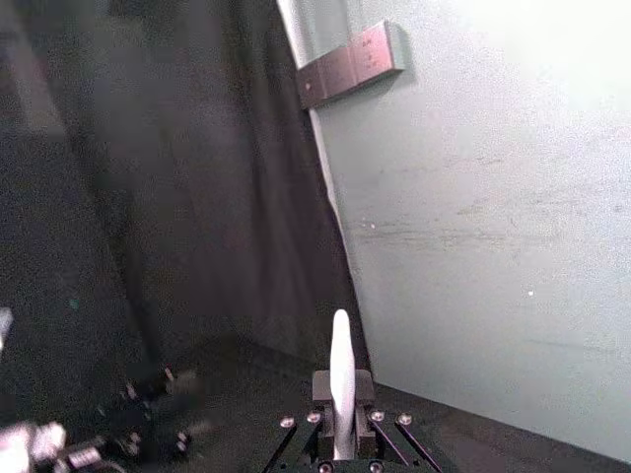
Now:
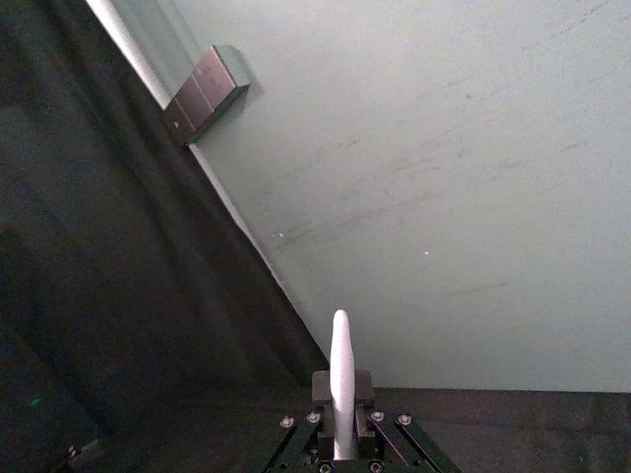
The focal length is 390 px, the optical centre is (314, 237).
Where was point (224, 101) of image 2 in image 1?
[373, 78]
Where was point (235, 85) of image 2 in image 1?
[392, 66]
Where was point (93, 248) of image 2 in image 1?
[192, 179]
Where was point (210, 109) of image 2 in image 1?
[353, 82]
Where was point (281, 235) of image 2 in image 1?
[373, 226]
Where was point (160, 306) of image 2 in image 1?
[233, 256]
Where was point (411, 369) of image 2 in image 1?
[458, 399]
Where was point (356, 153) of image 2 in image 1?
[495, 172]
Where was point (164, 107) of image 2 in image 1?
[299, 67]
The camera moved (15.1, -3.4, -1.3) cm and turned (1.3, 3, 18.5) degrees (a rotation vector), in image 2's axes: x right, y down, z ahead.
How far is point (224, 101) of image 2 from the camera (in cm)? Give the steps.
In image 1: (373, 78)
Lens distortion: small
Corrected for the turn = (373, 78) rotated by (-1.3, -3, -18.5) degrees = (301, 81)
Parallax in x = 301 − 224 = 77 px
Pixels from centre = 301 − 314 = -13 px
Depth = (focal length × move right − pixels from centre × move ahead) / parallax = (390 × 15.1 − (-13) × (-1.3)) / 77 = (5889 − 16.9) / 77 = 5872.1 / 77 = 76.3 cm
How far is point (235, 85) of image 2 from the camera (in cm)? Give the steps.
In image 1: (392, 66)
Lens distortion: small
Corrected for the turn = (392, 66) rotated by (-1.3, -3, -18.5) degrees = (315, 65)
Parallax in x = 315 − 235 = 80 px
Pixels from centre = 315 − 314 = 1 px
Depth = (focal length × move right − pixels from centre × move ahead) / parallax = (390 × 15.1 − 1 × (-1.3)) / 80 = (5889 − (-1.3)) / 80 = 5890.3 / 80 = 73.6 cm
